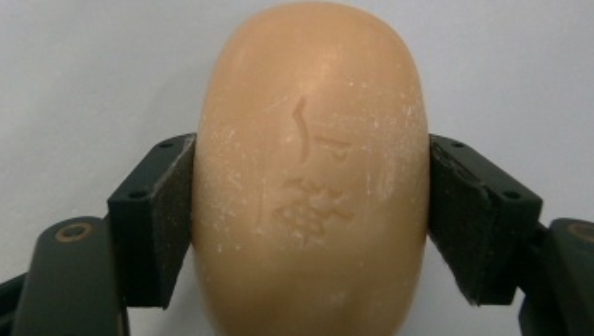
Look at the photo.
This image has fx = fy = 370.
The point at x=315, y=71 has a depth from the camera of 7.7 centimetres.
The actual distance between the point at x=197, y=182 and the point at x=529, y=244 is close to 6.9 centimetres.
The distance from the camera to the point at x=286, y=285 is 7.4 centimetres.
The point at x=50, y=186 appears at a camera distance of 12.4 centimetres.
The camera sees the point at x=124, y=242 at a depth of 7.0 centimetres.
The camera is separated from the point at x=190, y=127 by 13.0 centimetres.
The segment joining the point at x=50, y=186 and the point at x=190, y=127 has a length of 5.2 centimetres.
